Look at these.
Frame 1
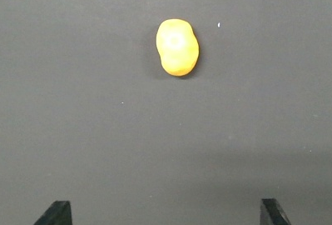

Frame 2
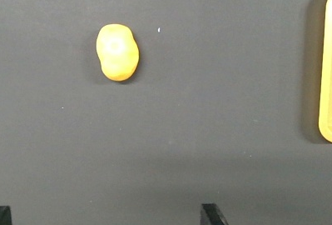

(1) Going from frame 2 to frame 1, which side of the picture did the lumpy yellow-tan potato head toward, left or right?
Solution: Right.
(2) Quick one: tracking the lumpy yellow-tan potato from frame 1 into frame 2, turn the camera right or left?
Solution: Left.
